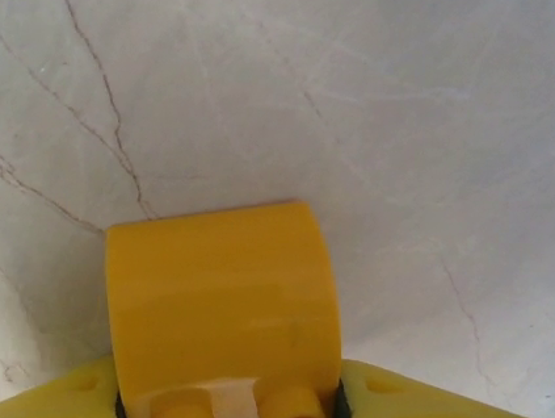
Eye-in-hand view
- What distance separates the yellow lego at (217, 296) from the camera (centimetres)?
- 7.0 cm
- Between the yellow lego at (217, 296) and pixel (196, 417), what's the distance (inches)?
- 0.7 in
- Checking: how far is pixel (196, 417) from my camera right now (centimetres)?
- 7.0 cm
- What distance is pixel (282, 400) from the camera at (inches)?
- 2.9 in
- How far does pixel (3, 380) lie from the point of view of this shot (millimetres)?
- 85 mm
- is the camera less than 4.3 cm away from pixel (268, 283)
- no
